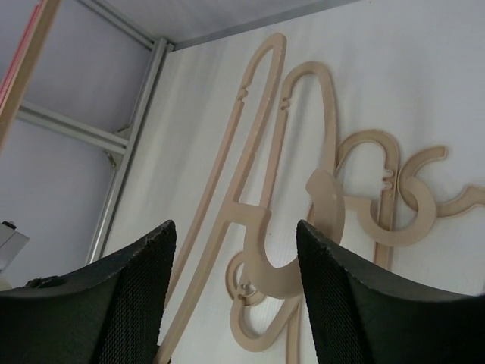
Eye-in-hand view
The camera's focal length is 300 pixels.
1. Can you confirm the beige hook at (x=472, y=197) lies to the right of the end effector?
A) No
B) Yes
B
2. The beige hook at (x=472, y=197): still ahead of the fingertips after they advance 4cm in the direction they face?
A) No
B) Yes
B
